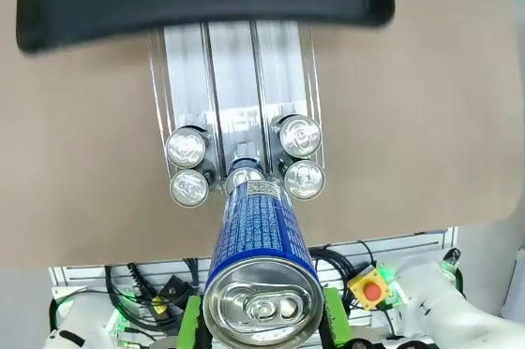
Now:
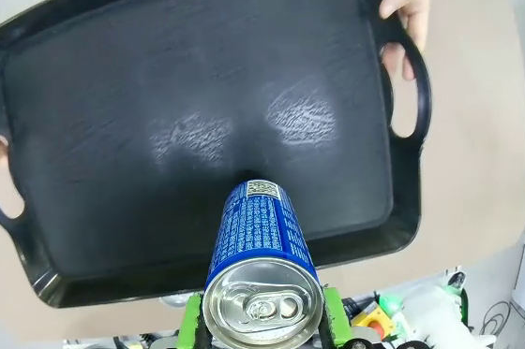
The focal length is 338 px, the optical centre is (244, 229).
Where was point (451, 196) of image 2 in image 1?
[451, 154]
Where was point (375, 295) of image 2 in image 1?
[371, 258]
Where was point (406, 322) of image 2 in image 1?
[402, 290]
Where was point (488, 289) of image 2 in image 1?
[479, 301]
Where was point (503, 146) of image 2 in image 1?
[500, 117]
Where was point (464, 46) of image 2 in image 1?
[466, 24]
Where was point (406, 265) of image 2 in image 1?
[406, 216]
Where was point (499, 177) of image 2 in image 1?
[496, 145]
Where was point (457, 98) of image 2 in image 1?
[458, 66]
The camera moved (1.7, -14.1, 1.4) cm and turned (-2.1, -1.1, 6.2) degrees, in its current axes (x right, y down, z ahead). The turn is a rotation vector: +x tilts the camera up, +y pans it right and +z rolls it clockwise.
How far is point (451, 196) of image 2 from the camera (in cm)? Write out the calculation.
In image 1: (451, 154)
Lens distortion: too large to triangulate
Estimated depth ~ 50.6 cm
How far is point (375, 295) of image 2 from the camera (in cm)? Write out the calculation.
In image 1: (371, 258)
Lens distortion: too large to triangulate
Estimated depth ~ 75.0 cm
